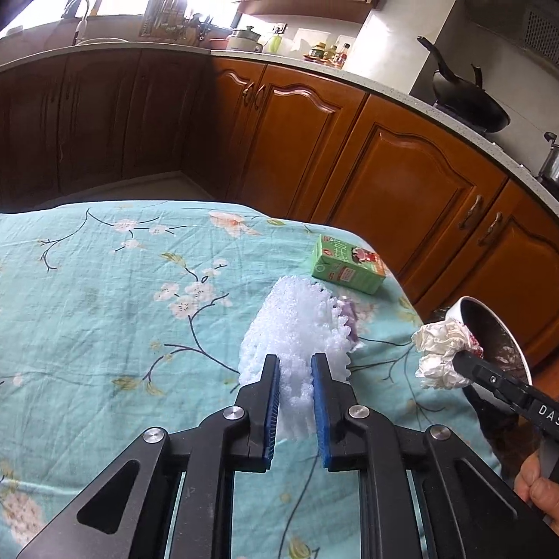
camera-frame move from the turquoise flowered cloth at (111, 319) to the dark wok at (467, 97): 0.668m right, 0.589m up and 0.361m forward
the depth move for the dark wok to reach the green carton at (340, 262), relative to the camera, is closer
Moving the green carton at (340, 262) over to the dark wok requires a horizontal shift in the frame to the right.
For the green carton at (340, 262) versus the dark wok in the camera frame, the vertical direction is down.
